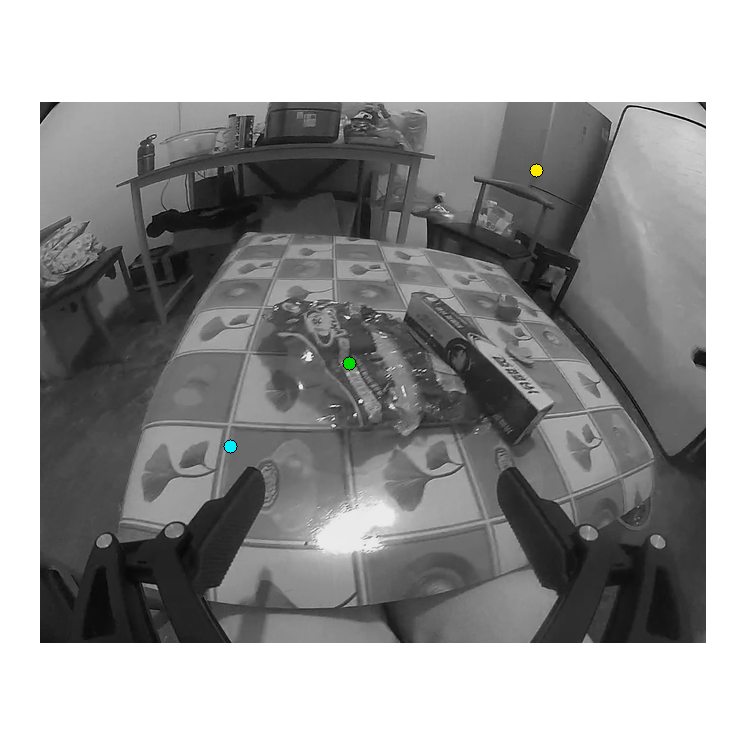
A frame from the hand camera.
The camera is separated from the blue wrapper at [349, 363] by 25 cm.
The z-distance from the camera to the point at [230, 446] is 21 cm.
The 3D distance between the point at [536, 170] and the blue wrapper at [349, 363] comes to 196 cm.
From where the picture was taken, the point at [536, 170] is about 128 cm away.
